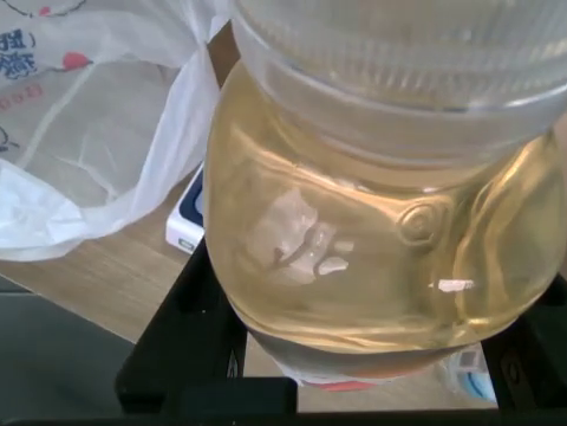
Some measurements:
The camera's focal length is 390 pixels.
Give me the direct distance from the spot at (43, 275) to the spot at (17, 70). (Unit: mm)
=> 236
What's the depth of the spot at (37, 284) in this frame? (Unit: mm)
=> 366
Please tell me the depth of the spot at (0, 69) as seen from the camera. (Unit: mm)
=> 437
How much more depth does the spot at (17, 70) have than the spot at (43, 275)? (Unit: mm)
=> 74
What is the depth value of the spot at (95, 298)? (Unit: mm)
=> 374
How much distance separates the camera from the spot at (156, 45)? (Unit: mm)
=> 443
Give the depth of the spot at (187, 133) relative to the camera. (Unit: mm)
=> 431
